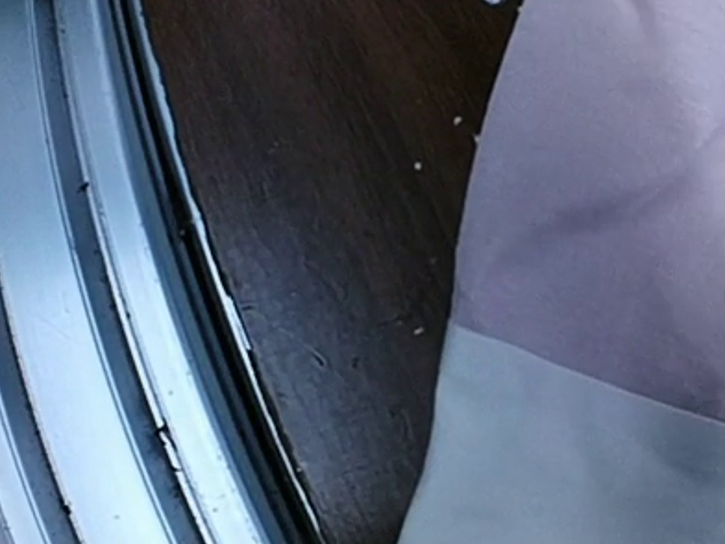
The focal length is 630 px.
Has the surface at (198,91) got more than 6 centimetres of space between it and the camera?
yes
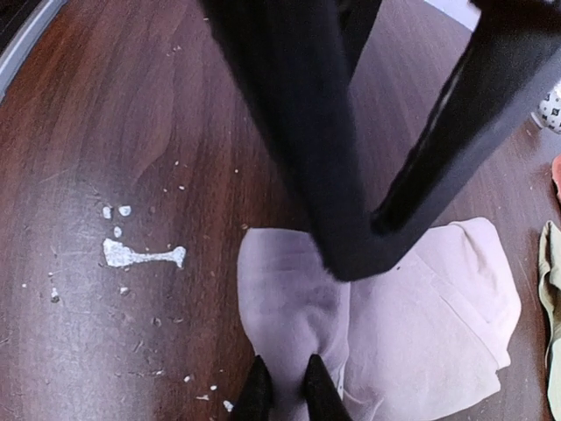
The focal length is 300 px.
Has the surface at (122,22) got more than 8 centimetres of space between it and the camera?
yes
